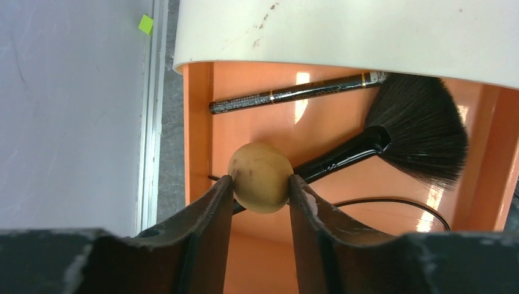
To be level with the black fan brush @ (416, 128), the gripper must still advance 0.024 m.
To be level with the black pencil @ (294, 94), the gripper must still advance 0.053 m.
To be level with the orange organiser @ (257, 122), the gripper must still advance 0.054 m.
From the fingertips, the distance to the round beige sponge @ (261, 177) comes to 0.005 m.
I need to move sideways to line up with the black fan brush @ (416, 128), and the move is 0.091 m right.
